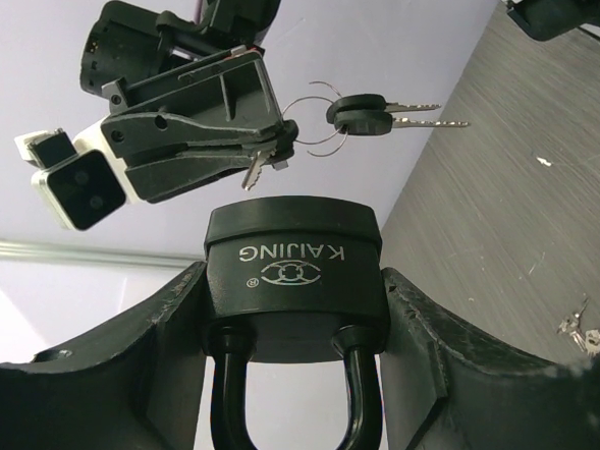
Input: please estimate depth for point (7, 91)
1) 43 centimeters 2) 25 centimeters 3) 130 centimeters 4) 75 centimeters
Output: 4
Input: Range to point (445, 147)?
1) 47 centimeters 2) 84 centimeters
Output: 2
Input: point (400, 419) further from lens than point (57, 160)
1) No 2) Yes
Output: 1
